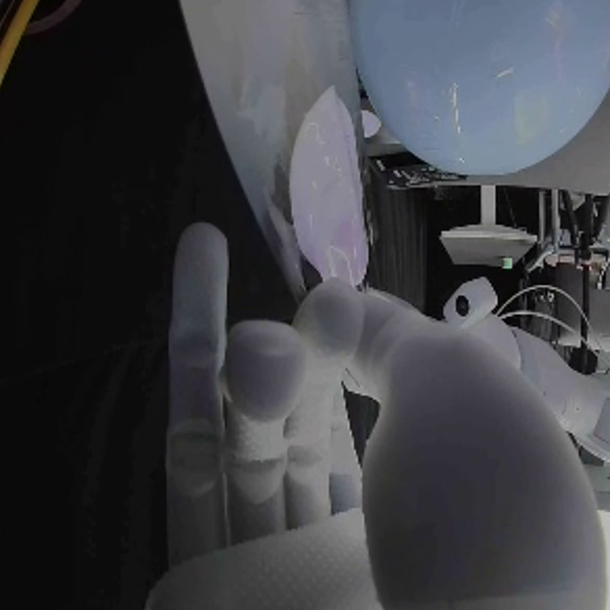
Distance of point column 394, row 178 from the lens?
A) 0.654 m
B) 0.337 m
A) 0.654 m
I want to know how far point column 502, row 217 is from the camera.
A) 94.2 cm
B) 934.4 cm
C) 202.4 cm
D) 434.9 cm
C) 202.4 cm
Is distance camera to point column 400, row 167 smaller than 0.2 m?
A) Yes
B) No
B) No
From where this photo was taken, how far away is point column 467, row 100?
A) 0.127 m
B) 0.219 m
A) 0.127 m
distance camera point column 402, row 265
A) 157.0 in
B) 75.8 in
B) 75.8 in
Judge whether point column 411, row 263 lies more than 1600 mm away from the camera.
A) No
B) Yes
B) Yes
